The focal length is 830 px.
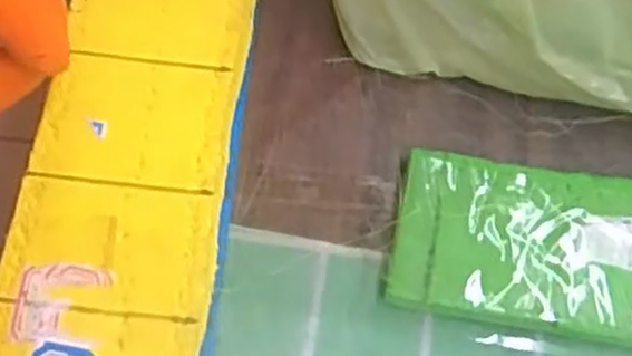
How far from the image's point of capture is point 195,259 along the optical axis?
0.261m

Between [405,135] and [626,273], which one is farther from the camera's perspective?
[405,135]

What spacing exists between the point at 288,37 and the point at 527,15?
96 millimetres

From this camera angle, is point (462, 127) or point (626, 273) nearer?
point (626, 273)

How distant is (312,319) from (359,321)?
0.051 feet

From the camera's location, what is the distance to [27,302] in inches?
10.09

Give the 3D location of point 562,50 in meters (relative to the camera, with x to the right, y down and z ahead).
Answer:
(0.083, -0.043, 0.273)

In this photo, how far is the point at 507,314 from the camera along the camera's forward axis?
0.889ft

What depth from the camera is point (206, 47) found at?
28.6 cm

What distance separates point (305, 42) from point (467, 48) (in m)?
0.066

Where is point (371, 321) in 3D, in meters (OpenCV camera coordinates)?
(0.019, 0.048, 0.279)

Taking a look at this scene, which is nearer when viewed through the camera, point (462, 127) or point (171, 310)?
point (171, 310)

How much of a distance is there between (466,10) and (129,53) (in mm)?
115

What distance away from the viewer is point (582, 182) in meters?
0.287

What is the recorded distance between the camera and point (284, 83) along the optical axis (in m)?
0.312

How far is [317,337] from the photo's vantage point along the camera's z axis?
278 mm

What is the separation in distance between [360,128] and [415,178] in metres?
0.032

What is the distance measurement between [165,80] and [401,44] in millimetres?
84

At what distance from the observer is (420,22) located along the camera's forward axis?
28.5 cm

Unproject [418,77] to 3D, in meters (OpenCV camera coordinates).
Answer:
(0.039, -0.038, 0.310)

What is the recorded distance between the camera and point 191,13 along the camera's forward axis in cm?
29.2
